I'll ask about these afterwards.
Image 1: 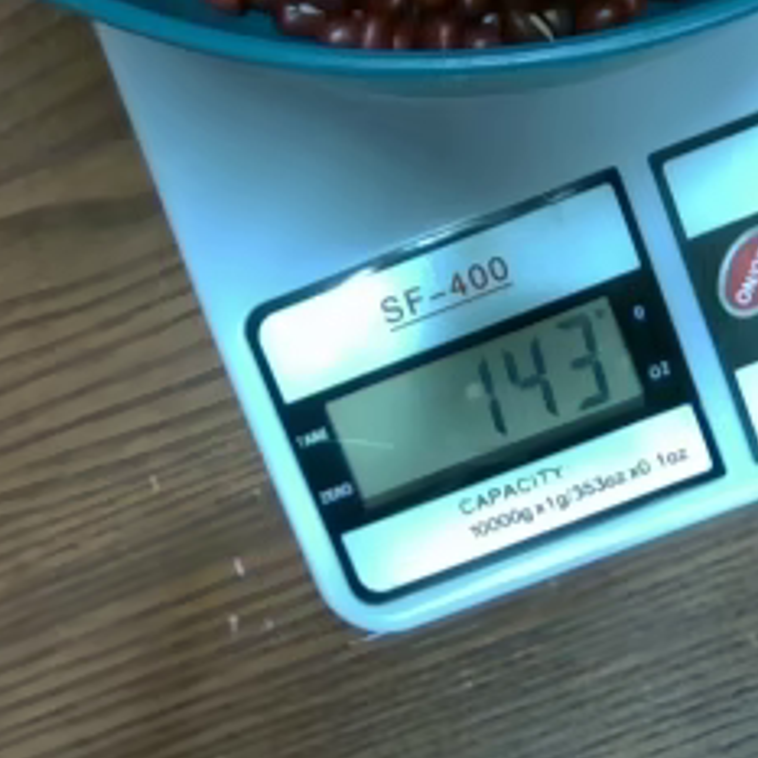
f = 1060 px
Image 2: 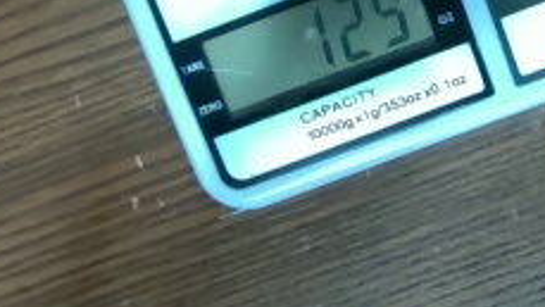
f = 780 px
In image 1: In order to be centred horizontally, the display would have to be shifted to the left.
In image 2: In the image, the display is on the right.
